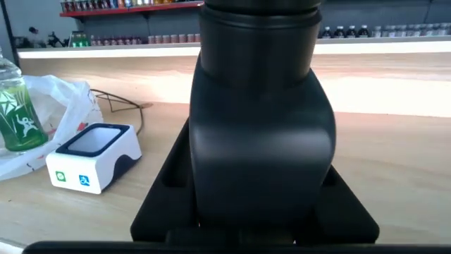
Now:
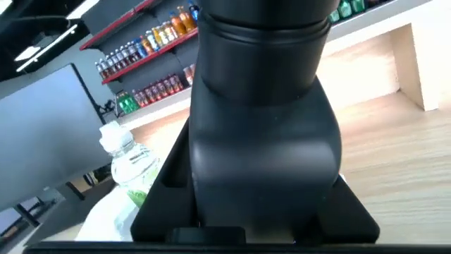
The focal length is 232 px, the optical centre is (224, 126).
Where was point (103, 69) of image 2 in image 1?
[66, 1]
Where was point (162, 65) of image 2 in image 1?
[129, 24]
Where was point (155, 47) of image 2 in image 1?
[127, 3]
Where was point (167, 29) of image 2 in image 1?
out of view
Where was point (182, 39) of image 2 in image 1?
[157, 7]
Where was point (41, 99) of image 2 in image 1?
out of view
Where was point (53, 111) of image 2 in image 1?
out of view
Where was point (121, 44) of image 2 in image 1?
out of view
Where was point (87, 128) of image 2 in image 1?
out of view
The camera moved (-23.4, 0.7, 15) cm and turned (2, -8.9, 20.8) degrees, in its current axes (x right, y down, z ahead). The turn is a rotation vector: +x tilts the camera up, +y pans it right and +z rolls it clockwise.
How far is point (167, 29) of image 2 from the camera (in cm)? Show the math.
Same point in image 1: out of view, so can't triangulate
Depth ≈ 191.6 cm
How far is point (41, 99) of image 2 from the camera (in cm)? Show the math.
Same point in image 1: out of view, so can't triangulate
Depth ≈ 64.5 cm
